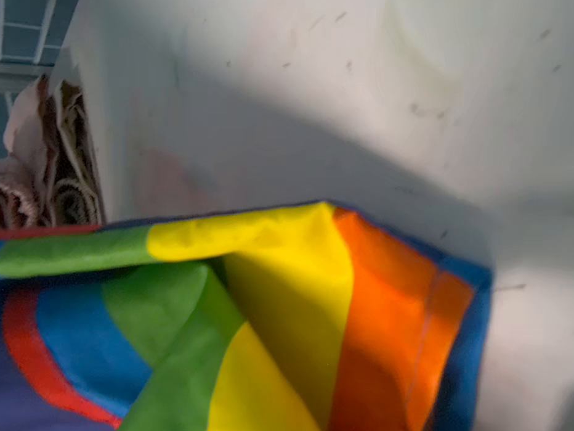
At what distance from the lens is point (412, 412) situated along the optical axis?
0.355 feet

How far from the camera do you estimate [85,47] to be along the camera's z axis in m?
0.46

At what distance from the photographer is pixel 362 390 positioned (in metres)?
0.12

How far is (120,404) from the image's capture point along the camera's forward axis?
18.0 centimetres

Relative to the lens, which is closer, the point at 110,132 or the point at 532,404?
the point at 532,404

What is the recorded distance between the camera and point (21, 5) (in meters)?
0.53

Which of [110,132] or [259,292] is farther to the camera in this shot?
[110,132]

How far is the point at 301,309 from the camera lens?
0.439 ft

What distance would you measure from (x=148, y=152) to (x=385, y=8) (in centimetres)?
25.6

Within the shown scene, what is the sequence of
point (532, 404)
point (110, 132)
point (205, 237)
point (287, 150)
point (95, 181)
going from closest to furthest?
point (532, 404)
point (205, 237)
point (287, 150)
point (110, 132)
point (95, 181)

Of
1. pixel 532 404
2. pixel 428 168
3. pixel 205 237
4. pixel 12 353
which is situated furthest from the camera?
pixel 12 353

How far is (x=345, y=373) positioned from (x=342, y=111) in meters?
0.08

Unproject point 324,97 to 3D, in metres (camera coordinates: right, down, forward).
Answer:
(0.014, -0.037, 0.145)

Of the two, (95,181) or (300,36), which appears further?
(95,181)

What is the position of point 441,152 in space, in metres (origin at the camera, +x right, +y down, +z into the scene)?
(0.041, -0.016, 0.104)

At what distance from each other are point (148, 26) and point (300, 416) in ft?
0.84

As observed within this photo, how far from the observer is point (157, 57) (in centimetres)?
28.9

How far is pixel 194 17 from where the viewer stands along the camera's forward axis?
23.3 cm

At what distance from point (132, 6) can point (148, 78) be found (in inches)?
1.88

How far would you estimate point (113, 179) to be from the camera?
1.463ft

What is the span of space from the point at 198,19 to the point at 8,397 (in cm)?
17.6

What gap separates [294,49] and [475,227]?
9.5 centimetres

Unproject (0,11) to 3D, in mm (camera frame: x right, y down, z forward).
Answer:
(-290, -202, 548)
